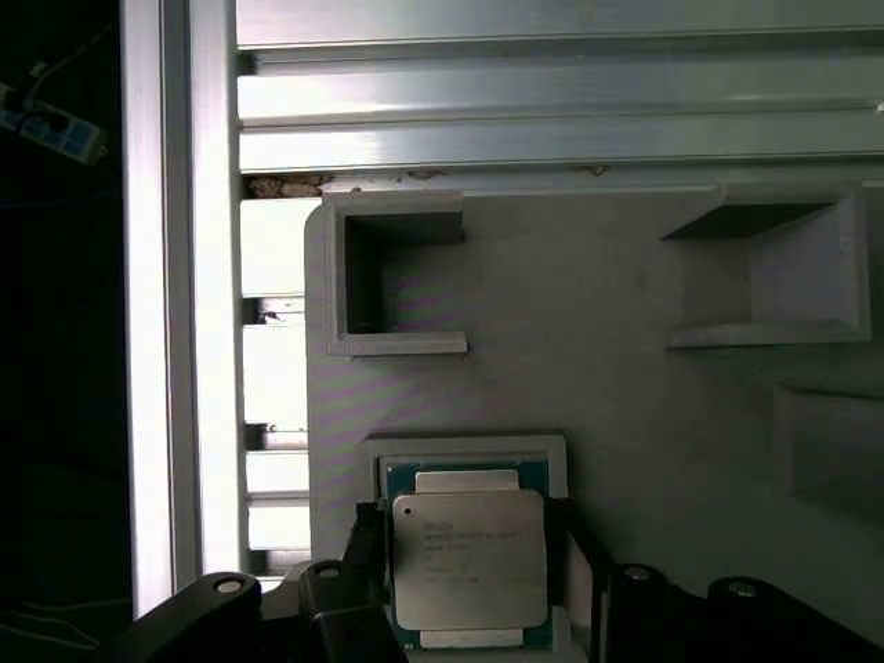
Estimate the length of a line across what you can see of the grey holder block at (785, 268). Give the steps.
Actual span ~ 4.5 cm
Opposite edges: (696, 272), (867, 266)
Span in pixels = sqrt((867 - 696)**2 + (272 - 266)**2) = 171 px
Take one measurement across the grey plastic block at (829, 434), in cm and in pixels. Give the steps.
Actual span ~ 3.1 cm
Opposite edges: (829, 395), (829, 507)
Span in pixels = 507 - 395 = 112 px
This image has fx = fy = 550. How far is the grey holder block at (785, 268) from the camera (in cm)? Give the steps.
Distance from the camera = focal length * actual span / span in pixels = 550 * 4.5 / 171 = 14.5 cm
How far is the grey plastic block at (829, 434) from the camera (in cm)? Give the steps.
Distance from the camera = focal length * actual span / span in pixels = 550 * 3.1 / 112 = 15.2 cm
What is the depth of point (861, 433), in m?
0.13
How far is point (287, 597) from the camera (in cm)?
10.8
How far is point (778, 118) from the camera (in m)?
0.17
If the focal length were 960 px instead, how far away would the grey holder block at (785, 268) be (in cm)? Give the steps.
Distance from the camera = focal length * actual span / span in pixels = 960 * 4.5 / 171 = 25.3 cm
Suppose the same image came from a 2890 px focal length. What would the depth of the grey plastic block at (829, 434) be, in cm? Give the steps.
Distance from the camera = focal length * actual span / span in pixels = 2890 * 3.1 / 112 = 80.0 cm
